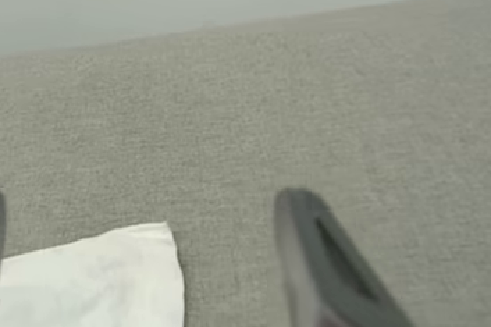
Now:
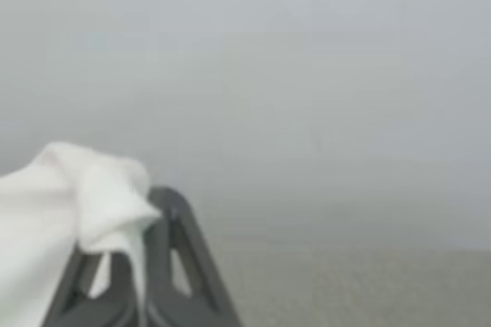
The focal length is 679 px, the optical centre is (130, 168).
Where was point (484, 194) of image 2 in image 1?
out of view
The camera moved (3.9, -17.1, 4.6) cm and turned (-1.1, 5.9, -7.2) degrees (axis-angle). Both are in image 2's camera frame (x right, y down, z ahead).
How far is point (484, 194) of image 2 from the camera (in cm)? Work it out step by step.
In image 1: out of view, so can't triangulate
Estimated depth ≈ 57.6 cm
